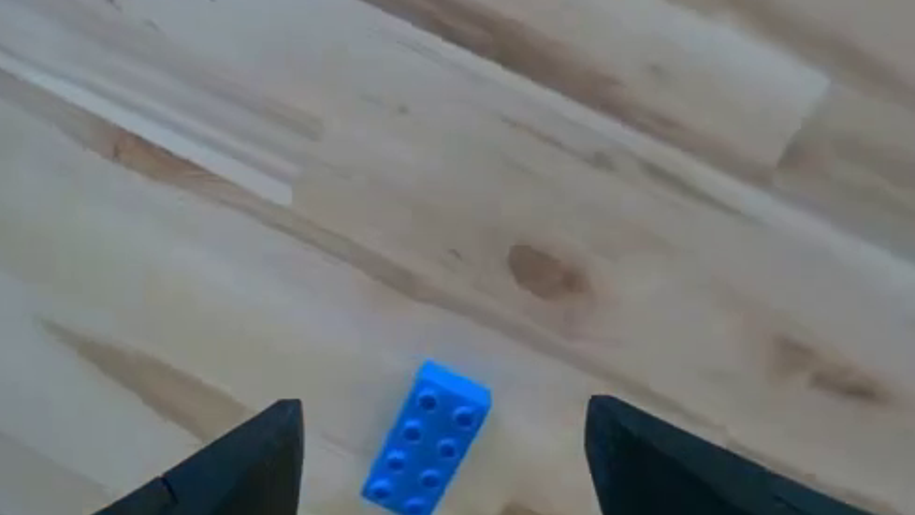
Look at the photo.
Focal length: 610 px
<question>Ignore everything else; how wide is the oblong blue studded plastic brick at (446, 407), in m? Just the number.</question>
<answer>0.031</answer>
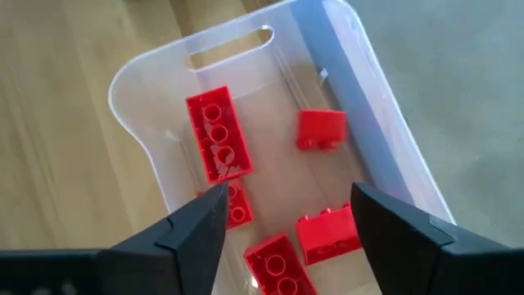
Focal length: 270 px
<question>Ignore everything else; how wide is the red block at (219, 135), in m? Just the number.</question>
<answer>0.031</answer>
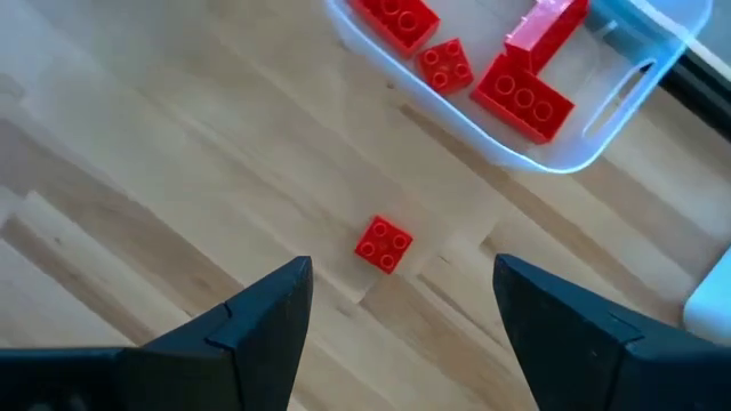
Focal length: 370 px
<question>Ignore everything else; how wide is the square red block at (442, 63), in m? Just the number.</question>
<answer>0.031</answer>
